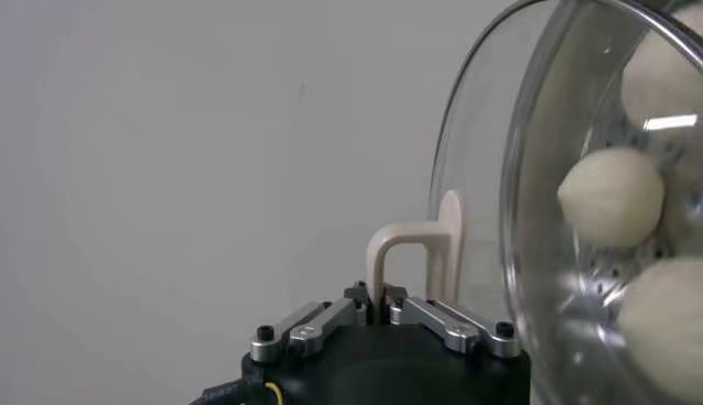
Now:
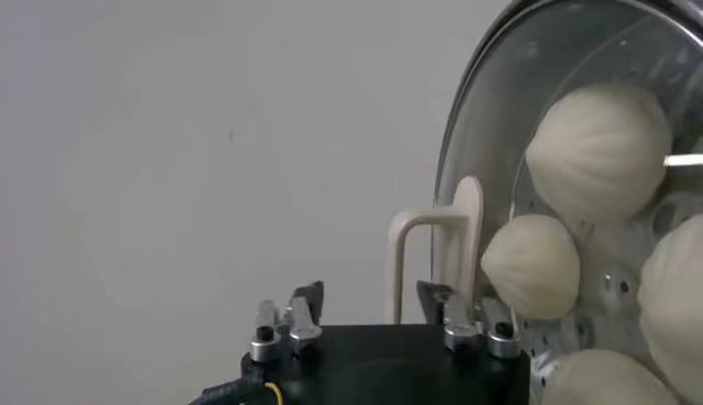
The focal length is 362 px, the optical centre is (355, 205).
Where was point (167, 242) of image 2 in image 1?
[239, 188]
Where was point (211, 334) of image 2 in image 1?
[273, 276]
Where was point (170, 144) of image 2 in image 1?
[248, 97]
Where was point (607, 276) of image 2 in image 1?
[694, 198]
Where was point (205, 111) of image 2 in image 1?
[282, 67]
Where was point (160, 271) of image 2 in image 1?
[231, 214]
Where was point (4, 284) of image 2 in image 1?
[97, 217]
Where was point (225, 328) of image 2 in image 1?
[287, 272]
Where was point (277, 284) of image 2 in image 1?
[337, 234]
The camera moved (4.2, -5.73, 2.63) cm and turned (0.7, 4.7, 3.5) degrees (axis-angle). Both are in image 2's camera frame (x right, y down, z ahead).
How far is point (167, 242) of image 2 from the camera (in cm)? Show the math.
Match in image 1: (239, 188)
Lens distortion: small
Without the rotation = (239, 188) rotated by (-0.7, -4.7, -3.5) degrees = (205, 200)
Shift in y = 200 - 242 = -42 px
Pixels from centre = 200 - 205 = -5 px
Depth = (focal length × move down - pixels from centre × move ahead) / shift = (362 × (-5.73) - (-5) × 2.63) / (-42) = (-2074.26 - (-13.15)) / (-42) = -2061.11 / (-42) = 49.1 cm
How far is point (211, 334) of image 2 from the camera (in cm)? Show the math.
Match in image 1: (273, 276)
Lens distortion: small
Without the rotation = (273, 276) rotated by (-0.7, -4.7, -3.5) degrees = (246, 288)
Shift in y = 288 - 334 = -46 px
Pixels from centre = 288 - 205 = 83 px
Depth = (focal length × move down - pixels from centre × move ahead) / shift = (362 × (-5.73) - 83 × 2.63) / (-46) = (-2074.26 - 218.29) / (-46) = -2292.55 / (-46) = 49.8 cm
